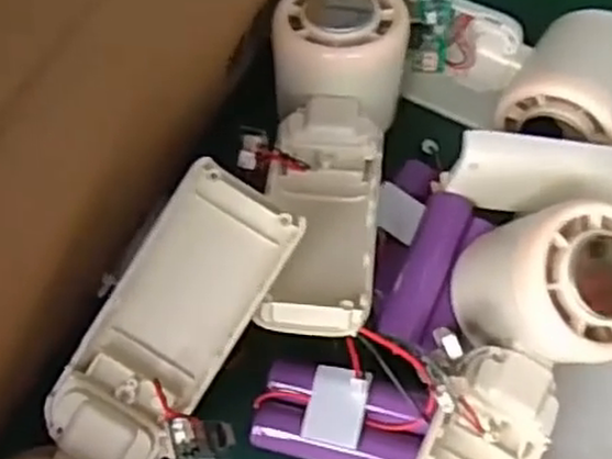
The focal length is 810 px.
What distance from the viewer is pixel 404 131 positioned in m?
0.39

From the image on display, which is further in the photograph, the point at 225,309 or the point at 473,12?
the point at 473,12

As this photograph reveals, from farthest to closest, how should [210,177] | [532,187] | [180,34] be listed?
[180,34]
[532,187]
[210,177]

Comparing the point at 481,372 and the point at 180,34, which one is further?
the point at 180,34

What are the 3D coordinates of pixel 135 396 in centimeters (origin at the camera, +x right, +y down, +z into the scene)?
(-5.8, 5.6, 26.6)

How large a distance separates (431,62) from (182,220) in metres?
0.16

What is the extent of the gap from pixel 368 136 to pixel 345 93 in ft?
0.08

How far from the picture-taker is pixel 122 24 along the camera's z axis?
33.3cm

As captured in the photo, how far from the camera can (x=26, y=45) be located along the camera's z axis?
11.51 inches

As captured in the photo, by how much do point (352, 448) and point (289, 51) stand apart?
0.17 meters

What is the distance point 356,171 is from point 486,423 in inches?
4.33

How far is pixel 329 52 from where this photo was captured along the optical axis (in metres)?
0.35

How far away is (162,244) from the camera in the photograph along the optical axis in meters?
0.28

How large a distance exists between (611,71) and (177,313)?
0.20 m

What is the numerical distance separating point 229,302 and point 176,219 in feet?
0.11

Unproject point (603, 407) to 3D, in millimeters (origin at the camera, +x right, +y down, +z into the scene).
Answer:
(115, 70, 325)

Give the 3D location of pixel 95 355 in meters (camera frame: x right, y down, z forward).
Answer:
(-0.072, 0.043, 0.268)

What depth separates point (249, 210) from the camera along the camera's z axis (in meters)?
0.28

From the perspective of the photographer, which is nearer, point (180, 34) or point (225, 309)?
point (225, 309)

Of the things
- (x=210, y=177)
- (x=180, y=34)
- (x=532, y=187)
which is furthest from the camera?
(x=180, y=34)

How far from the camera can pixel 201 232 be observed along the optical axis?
0.910ft

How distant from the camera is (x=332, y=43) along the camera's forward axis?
342 millimetres

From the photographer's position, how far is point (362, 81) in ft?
1.15
